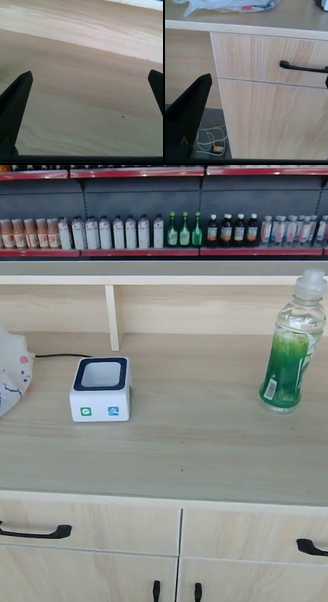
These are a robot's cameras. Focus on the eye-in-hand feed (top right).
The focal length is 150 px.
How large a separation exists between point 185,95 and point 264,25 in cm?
25.7

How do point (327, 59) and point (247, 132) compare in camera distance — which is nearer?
point (327, 59)

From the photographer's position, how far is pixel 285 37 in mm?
314

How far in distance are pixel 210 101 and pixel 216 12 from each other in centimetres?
97.5

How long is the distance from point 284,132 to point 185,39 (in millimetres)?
764

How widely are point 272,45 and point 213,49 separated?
0.452 ft

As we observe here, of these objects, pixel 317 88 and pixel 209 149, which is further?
pixel 209 149

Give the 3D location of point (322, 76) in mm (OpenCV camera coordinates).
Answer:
(192, -12, 363)

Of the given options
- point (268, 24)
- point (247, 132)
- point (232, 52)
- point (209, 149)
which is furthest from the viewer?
point (209, 149)

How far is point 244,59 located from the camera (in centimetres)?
36.8

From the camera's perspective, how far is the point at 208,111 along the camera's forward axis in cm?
128.6

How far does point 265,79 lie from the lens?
399 mm

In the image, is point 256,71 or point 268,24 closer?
point 268,24

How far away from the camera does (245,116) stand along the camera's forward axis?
0.521 metres

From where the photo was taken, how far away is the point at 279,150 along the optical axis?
2.133 ft

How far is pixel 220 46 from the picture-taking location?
357 mm

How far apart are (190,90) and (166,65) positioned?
44.05 inches

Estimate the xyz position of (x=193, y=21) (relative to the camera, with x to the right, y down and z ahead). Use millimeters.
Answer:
(-109, -125, 327)

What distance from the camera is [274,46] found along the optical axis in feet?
1.094

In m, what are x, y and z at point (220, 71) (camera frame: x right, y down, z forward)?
(-0.069, -0.025, 0.407)

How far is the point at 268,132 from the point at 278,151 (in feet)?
0.511

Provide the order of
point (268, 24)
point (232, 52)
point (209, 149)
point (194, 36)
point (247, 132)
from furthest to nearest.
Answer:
1. point (209, 149)
2. point (194, 36)
3. point (247, 132)
4. point (232, 52)
5. point (268, 24)

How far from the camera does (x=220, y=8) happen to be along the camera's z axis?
33.3cm
